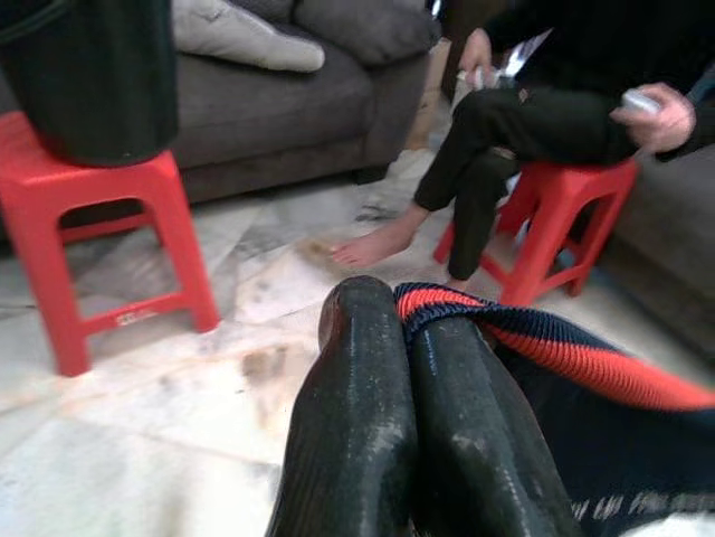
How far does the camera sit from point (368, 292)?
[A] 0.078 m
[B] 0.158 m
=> [A] 0.078 m
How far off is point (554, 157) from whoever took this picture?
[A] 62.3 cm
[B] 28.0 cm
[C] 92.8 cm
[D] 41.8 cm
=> [C] 92.8 cm
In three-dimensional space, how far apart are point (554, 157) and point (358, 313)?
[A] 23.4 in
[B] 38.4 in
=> [B] 38.4 in
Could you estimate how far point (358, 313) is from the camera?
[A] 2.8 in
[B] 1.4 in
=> [A] 2.8 in
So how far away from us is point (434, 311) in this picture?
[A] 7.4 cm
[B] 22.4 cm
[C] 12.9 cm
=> [A] 7.4 cm
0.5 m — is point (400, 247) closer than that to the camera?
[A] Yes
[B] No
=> [B] No
